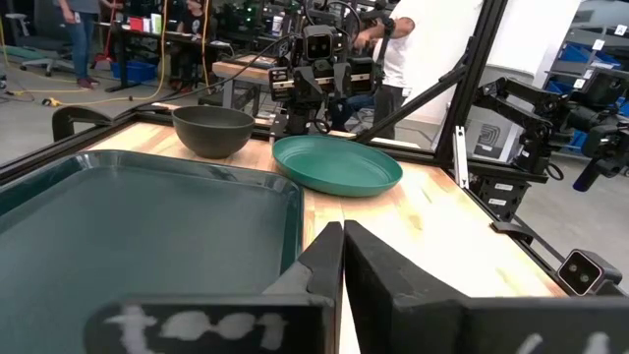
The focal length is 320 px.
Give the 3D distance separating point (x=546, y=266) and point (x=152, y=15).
4.24 m
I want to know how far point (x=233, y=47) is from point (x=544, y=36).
3.05 m
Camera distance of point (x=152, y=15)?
3.52 m
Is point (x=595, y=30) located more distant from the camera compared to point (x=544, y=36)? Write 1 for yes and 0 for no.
1
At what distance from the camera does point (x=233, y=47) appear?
3.73 m
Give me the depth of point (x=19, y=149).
2.34 m
